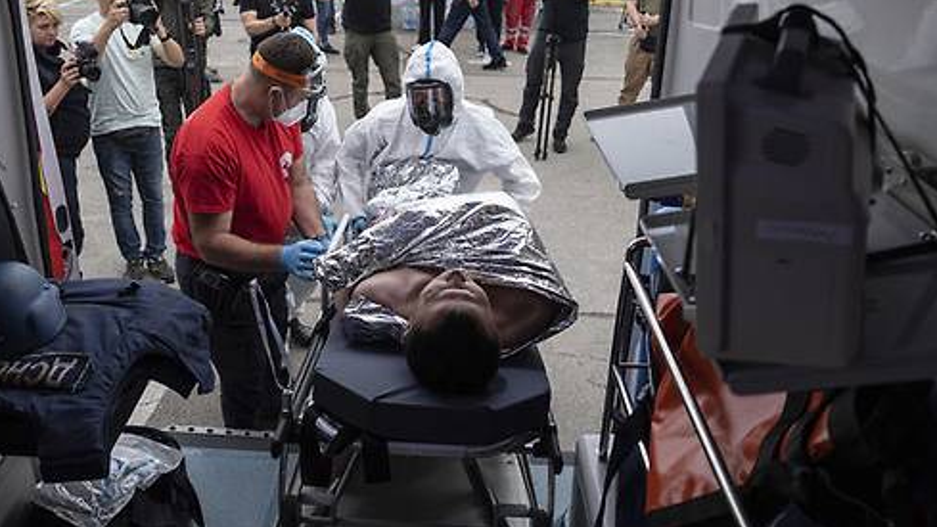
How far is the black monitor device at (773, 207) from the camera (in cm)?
96.8
